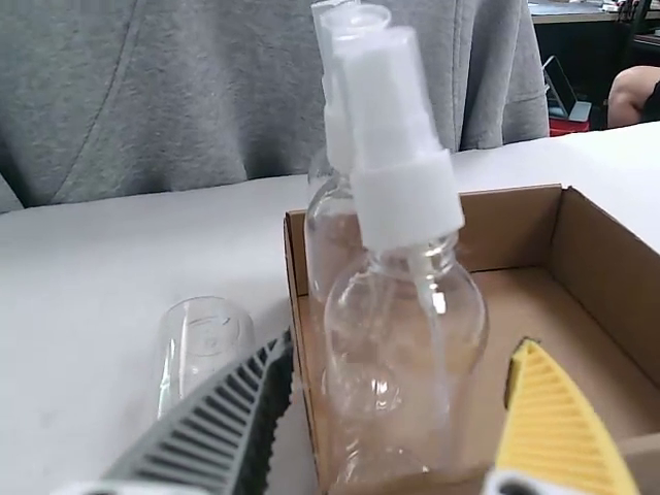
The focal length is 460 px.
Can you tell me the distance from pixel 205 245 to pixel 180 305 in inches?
2.42

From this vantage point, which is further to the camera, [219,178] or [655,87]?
[655,87]

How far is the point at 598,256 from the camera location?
0.229 m

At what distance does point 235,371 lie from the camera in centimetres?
10.1

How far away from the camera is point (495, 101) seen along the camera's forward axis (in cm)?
43.5

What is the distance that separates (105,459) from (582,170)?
0.395 metres

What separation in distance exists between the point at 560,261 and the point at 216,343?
0.191 metres

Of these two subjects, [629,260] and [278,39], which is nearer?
[629,260]

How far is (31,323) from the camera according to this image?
0.818 feet

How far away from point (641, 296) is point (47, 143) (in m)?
0.384

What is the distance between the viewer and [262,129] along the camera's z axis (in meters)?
0.386

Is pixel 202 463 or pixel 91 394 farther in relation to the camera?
pixel 91 394

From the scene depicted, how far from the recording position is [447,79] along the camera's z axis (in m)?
0.410

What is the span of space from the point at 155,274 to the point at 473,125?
12.80 inches

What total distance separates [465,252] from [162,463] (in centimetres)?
21.5

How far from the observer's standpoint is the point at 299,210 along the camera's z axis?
0.758 feet

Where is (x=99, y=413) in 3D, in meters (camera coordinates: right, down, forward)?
(-0.102, 0.073, 0.206)

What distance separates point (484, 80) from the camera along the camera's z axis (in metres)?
0.428

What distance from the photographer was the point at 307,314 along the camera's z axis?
0.252 m

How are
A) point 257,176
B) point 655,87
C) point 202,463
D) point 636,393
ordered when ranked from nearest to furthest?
1. point 202,463
2. point 636,393
3. point 257,176
4. point 655,87

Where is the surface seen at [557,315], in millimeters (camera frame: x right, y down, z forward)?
(118, 35, 244)

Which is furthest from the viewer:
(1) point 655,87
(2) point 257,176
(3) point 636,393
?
(1) point 655,87

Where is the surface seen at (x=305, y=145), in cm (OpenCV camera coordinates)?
(-2.2, -8.9, 40.2)
